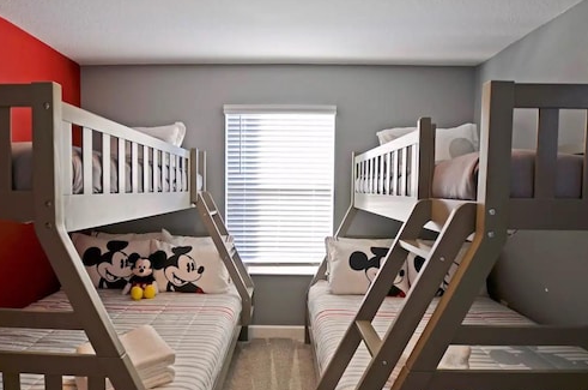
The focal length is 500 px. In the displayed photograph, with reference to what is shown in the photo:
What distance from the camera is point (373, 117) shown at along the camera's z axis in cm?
387

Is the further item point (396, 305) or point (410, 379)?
point (396, 305)

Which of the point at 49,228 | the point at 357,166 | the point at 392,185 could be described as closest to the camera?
the point at 49,228

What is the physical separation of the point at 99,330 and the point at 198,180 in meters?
2.15

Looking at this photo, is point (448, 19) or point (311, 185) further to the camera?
point (311, 185)

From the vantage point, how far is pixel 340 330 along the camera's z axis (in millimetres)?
2666

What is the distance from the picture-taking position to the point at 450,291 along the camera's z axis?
135 cm

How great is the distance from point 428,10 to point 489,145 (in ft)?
5.25

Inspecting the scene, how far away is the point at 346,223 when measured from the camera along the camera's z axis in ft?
12.3

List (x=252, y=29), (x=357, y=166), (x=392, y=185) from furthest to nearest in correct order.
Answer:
(x=357, y=166) > (x=252, y=29) > (x=392, y=185)

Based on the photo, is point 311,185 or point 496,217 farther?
point 311,185

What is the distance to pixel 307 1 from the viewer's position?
2.52 m

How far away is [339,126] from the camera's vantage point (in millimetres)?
3868

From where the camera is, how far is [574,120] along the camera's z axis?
8.73ft

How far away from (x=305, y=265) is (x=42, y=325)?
107 inches

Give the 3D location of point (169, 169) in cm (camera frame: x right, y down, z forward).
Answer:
(-71, -14, 281)

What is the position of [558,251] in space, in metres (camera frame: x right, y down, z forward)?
(1.43, 0.31, 2.78)

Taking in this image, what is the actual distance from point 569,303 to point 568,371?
141 centimetres

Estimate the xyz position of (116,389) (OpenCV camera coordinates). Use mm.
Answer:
(-515, 564, 1412)

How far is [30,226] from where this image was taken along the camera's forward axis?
3091 mm

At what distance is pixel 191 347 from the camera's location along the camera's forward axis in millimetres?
2328

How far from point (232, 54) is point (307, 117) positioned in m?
0.73

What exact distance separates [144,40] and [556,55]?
7.91 feet
